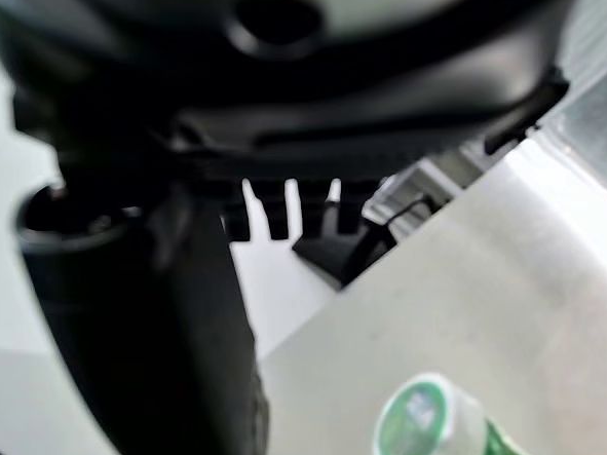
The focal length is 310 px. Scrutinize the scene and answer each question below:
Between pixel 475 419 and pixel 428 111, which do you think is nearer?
pixel 428 111

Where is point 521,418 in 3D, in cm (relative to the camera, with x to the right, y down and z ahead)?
(14.1, 12.4, 19.2)

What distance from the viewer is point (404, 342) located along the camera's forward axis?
37.2 centimetres

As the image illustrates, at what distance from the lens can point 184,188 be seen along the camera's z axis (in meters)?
0.07

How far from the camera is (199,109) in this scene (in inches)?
2.08

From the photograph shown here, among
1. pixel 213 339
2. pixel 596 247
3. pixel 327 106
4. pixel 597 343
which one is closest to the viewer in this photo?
pixel 327 106

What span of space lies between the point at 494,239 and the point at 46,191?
0.41 m

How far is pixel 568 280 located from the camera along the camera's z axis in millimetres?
237

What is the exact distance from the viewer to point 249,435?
0.09 meters

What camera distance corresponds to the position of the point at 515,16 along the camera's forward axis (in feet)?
0.16

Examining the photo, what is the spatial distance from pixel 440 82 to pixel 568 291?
10.35 inches

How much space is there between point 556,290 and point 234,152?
0.29m

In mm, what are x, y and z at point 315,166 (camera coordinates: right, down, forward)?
(3, -12, 65)

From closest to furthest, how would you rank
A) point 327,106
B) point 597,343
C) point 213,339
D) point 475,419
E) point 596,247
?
point 327,106, point 213,339, point 475,419, point 597,343, point 596,247

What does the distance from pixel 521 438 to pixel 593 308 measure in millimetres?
99

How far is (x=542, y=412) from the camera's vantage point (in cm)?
18.4

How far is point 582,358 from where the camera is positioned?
0.610ft

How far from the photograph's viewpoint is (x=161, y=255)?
2.39 inches

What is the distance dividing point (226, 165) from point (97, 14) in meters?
0.03

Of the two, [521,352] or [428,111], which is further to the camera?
[521,352]

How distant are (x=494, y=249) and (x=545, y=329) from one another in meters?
0.14

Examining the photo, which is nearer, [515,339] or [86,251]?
[86,251]

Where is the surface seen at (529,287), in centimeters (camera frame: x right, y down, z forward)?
(19.9, 5.3, 26.9)
